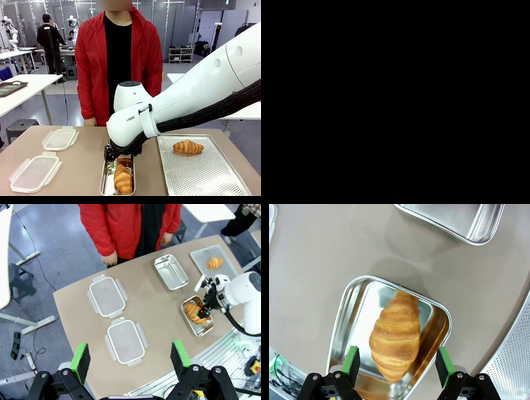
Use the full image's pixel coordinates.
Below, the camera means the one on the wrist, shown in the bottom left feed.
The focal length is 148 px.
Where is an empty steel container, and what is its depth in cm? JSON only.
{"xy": [171, 271], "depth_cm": 77.5}
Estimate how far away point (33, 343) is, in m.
1.458
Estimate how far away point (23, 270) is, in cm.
143.1
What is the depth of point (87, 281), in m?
0.726
